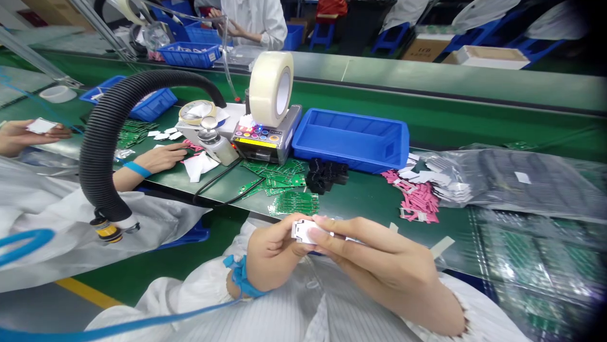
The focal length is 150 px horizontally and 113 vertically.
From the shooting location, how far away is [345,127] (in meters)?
0.459

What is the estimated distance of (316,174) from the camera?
1.195 feet

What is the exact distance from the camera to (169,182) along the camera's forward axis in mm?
325

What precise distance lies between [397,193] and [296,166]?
0.820 ft

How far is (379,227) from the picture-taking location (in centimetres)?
14.6

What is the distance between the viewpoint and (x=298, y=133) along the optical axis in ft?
1.222

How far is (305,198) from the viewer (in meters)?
0.345

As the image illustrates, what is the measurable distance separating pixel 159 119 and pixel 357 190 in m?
0.692

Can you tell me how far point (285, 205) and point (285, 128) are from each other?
8.40 inches

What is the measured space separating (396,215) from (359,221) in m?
0.284

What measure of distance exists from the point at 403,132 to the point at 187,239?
3.870 feet

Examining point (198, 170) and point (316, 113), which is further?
point (316, 113)

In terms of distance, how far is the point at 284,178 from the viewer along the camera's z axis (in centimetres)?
35.6

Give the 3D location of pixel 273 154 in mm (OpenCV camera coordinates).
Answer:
(-64, -47, 308)

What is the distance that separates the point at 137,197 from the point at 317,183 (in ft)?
1.456

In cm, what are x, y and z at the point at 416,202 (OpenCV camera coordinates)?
(24.3, 9.1, 39.9)

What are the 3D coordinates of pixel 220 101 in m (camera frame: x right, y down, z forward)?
(-0.198, -0.221, 0.319)

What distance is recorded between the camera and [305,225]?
15.6 centimetres

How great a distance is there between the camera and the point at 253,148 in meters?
0.303
